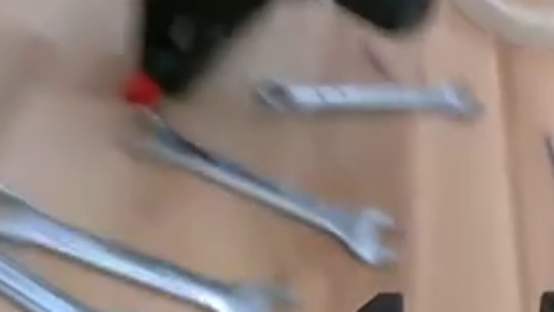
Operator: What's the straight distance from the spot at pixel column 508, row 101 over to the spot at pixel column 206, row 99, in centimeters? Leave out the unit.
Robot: 16.1
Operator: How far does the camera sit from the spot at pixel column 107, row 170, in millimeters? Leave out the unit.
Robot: 284
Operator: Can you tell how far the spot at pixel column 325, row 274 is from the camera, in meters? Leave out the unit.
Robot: 0.264
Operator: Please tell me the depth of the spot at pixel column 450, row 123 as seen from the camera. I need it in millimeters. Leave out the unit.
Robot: 331
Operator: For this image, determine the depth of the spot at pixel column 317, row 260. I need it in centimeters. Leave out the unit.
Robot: 26.8
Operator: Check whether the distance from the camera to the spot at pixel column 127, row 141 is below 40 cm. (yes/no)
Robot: yes
